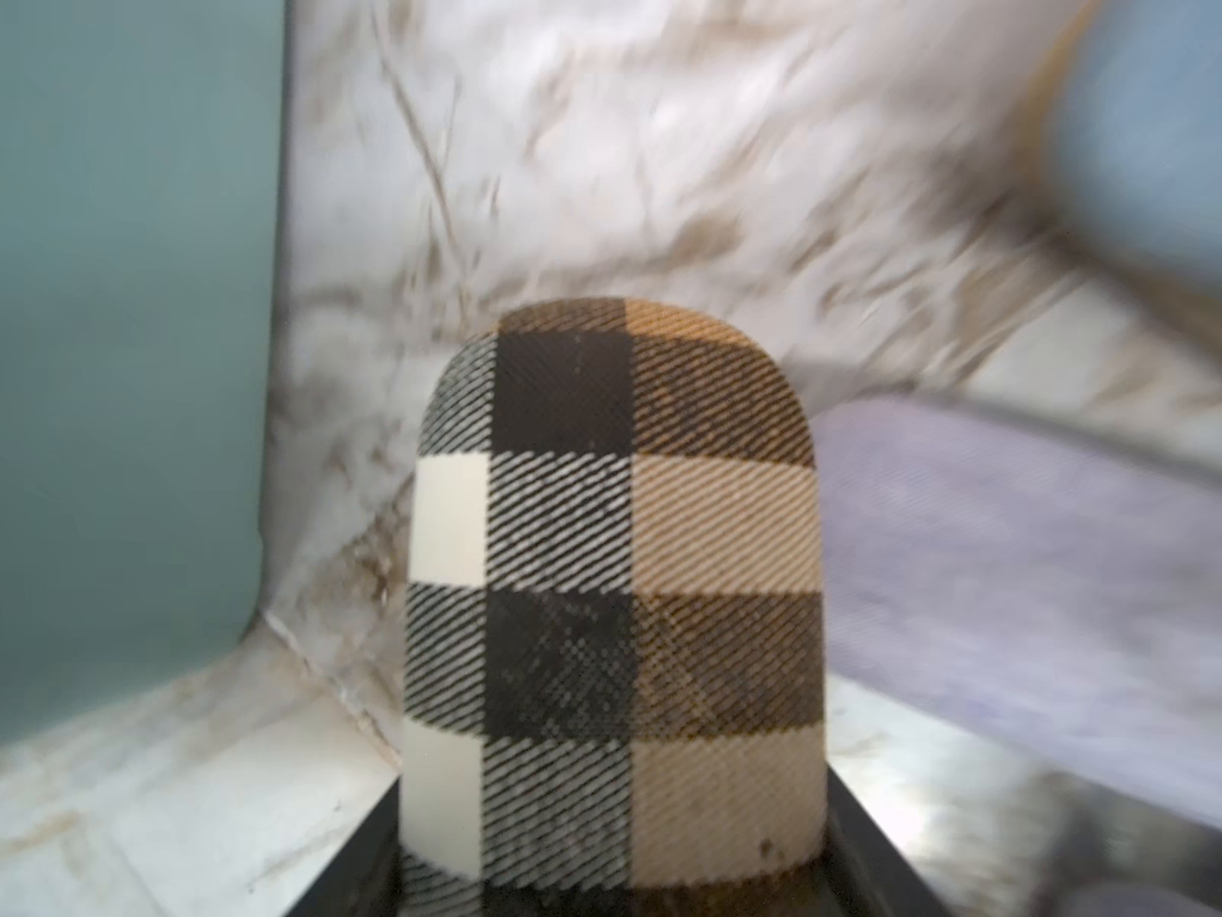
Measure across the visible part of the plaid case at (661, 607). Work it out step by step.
Physical size ≈ 5.4 cm
Edges: (407, 609), (820, 606)
Size in pixels = √((820 - 407)² + (609 - 606)²) = 413 px
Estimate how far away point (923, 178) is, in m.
0.143
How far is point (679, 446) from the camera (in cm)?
6.6
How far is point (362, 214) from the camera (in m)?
0.160
